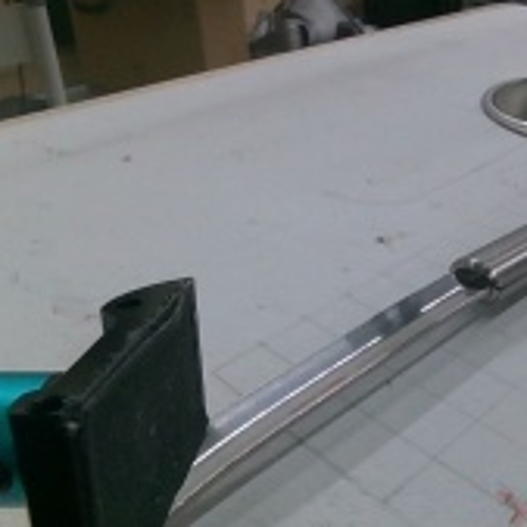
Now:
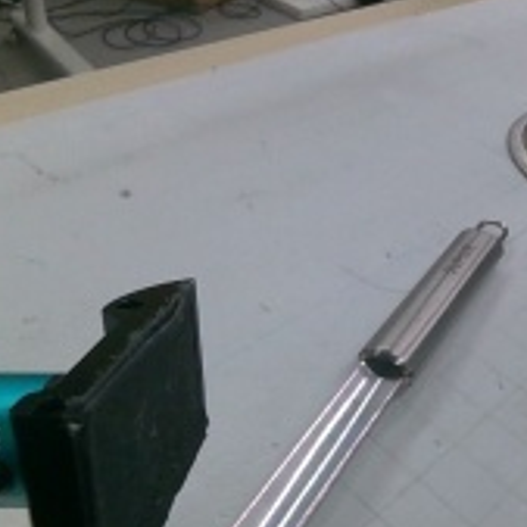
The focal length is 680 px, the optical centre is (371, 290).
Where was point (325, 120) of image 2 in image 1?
[310, 101]
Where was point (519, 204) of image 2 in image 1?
[492, 141]
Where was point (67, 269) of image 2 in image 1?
[72, 208]
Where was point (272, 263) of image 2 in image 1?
[260, 193]
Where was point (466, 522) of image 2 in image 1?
[444, 350]
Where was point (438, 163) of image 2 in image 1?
[416, 122]
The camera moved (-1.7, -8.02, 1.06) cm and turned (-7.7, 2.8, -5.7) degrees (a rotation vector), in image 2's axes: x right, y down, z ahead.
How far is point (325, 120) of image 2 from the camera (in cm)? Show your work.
In image 1: (310, 101)
Lens distortion: small
With the camera's turn undone = (310, 101) rotated by (7.7, -2.8, 5.7) degrees = (297, -10)
Parallax in y = -10 - 120 = -130 px
Pixels from centre = -10 - 290 = -300 px
Depth = (focal length × move down - pixels from centre × move ahead) / parallax = (680 × (-8.02) - (-300) × 1.06) / (-130) = (-5453.6 - (-318)) / (-130) = -5135.6 / (-130) = 39.5 cm
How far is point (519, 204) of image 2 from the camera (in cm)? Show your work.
In image 1: (492, 141)
Lens distortion: small
With the camera's turn undone = (492, 141) rotated by (7.7, -2.8, 5.7) degrees = (481, 55)
Parallax in y = 55 - 204 = -149 px
Pixels from centre = 55 - 290 = -235 px
Depth = (focal length × move down - pixels from centre × move ahead) / parallax = (680 × (-8.02) - (-235) × 1.06) / (-149) = (-5453.6 - (-249.1)) / (-149) = -5204.5 / (-149) = 34.9 cm
